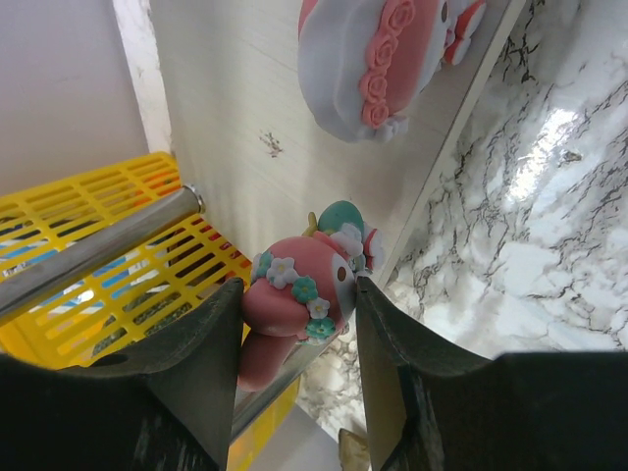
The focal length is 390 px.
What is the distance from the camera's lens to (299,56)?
0.301 ft

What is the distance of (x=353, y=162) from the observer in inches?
7.27

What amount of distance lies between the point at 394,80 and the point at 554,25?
0.112 metres

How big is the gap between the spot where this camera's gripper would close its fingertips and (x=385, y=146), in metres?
0.071

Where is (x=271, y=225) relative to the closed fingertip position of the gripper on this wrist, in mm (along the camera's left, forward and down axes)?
(26, 120, -28)

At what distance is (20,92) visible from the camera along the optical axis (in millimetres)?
377

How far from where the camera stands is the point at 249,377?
0.131 meters

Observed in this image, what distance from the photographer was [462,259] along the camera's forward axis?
256 mm

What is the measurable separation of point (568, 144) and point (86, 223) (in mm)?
384

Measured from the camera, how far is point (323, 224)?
0.163 m

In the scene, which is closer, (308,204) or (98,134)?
(308,204)

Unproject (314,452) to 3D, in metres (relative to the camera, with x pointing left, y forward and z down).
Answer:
(0.004, 0.661, 0.372)

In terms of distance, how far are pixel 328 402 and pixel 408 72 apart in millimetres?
554

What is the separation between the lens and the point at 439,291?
0.941 feet

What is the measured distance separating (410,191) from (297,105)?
0.071m

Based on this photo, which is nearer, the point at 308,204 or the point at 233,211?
the point at 308,204

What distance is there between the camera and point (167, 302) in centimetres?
31.3

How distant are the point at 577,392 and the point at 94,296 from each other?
1.103 feet

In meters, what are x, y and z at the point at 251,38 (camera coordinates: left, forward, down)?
(0.032, 0.187, -0.097)

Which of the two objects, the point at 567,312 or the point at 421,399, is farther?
the point at 567,312

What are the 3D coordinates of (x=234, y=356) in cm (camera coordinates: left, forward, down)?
(2.6, 12.0, 3.7)

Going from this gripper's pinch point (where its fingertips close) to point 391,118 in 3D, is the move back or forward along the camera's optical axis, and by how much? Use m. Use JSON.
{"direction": "back", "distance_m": 0.040}

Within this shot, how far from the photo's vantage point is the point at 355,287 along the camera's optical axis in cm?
14.2

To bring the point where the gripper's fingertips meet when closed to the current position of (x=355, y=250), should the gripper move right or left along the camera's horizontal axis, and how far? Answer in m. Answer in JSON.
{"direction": "right", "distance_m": 0.021}

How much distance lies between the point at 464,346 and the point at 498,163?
0.159 m

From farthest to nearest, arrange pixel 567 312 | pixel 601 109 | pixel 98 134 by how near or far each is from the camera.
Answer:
pixel 98 134 > pixel 567 312 > pixel 601 109

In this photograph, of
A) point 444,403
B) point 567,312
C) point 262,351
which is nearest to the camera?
point 444,403
